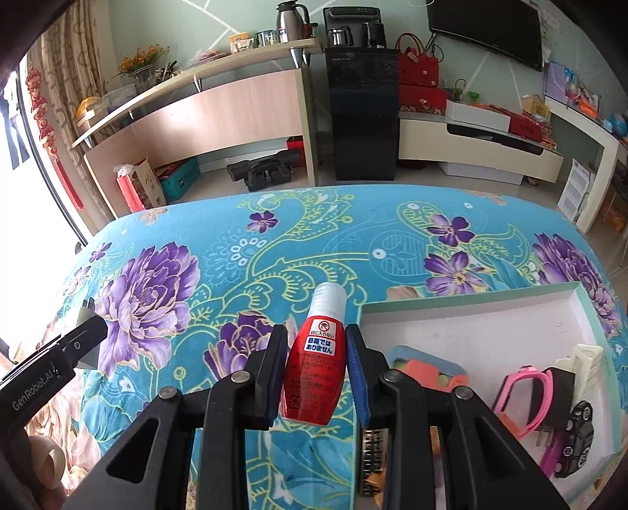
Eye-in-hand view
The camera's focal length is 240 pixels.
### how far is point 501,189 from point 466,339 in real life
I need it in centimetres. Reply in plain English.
Straight line: 150 cm.

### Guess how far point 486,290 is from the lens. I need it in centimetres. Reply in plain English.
21 cm or so.

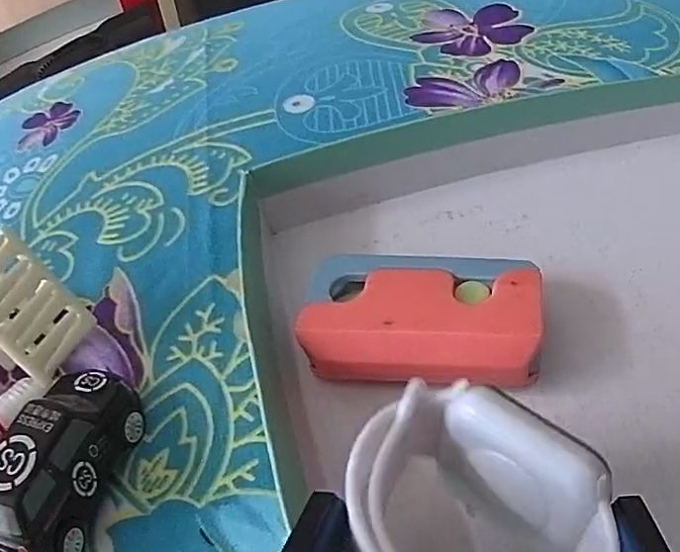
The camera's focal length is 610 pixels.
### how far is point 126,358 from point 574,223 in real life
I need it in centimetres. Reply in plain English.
Straight line: 17 cm.

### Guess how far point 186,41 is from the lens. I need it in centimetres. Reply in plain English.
36 cm or so.

